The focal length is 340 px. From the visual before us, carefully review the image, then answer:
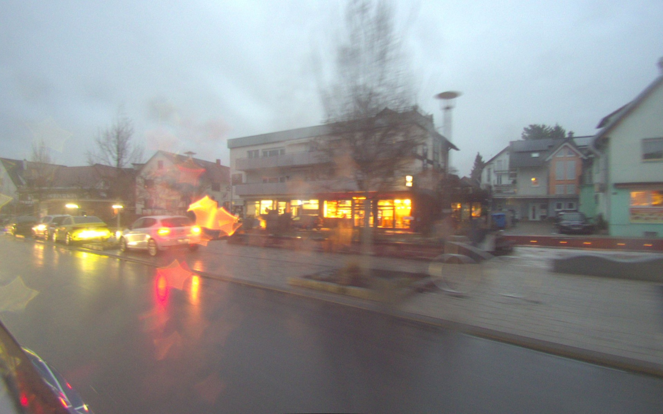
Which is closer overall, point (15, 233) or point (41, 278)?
point (41, 278)

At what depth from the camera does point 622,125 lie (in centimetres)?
2153

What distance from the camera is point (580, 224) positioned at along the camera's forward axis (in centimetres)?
2308

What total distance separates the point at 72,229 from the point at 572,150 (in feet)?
151

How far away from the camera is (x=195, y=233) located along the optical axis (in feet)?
42.8

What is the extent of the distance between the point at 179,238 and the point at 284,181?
2598cm

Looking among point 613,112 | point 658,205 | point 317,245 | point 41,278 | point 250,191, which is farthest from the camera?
point 250,191

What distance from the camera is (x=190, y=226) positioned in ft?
42.1

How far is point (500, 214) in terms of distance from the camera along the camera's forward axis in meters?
28.3

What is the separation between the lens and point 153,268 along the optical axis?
1217cm

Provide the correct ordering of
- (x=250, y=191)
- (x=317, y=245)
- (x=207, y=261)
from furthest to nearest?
(x=250, y=191)
(x=317, y=245)
(x=207, y=261)

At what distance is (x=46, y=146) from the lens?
82.9 ft

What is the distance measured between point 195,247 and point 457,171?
34.4 ft

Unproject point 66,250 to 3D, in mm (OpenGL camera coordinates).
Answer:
(-12188, -2023, -16160)

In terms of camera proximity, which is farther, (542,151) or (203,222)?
(542,151)

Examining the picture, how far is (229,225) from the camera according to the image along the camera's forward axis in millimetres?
22883

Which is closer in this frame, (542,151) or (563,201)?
(563,201)

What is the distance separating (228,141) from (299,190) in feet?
43.9

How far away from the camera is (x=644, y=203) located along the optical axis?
941 inches

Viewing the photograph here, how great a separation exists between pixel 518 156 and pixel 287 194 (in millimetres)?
28705

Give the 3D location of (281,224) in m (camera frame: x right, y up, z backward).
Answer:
(-2.23, -0.89, -17.18)

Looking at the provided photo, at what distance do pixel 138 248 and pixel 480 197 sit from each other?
43.8 feet

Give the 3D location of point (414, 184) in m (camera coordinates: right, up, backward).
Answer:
(3.78, 0.89, -14.76)
